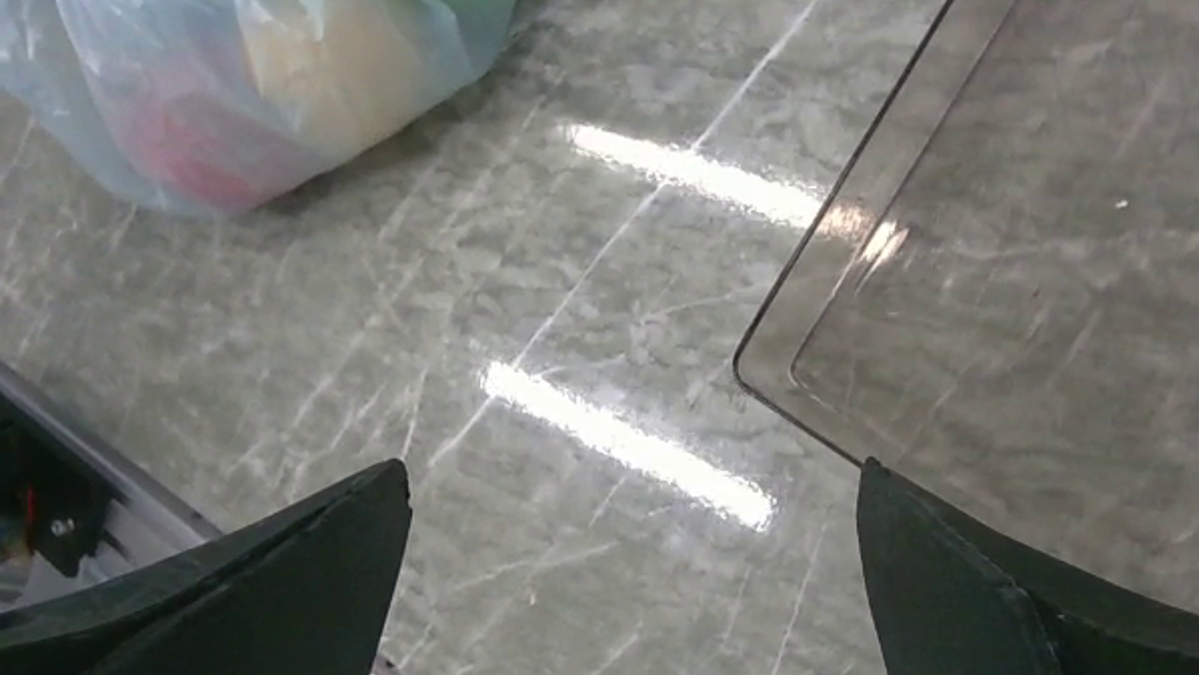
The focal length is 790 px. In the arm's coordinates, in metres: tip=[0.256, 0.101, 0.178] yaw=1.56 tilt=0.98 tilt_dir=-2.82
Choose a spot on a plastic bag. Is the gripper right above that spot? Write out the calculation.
Plastic bag: at (211, 57)
Going straight down, the gripper lands at: (839, 446)
Gap right in the picture ≈ -0.224 m
Gap up in the picture ≈ 0.154 m
Picture right, in the arm's axes = (cos(yaw), sin(yaw)) = (cos(1.56), sin(1.56)) = (0.011, 1.000)
Picture up, in the arm's axes = (-sin(yaw), cos(yaw)) = (-1.000, 0.011)
Move = gap right × picture right + gap up × picture up = -0.224 × (0.011, 1.000) + 0.154 × (-1.000, 0.011) = (-0.156, -0.222) m
Target = tip + move = (0.256, 0.101) + (-0.156, -0.222) = (0.100, -0.121) m
Distance to move = √((-0.156)² + (-0.222)²) = 0.271 m
Lined up (within 0.02 m)? 0.271 ≥ 0.02, so no
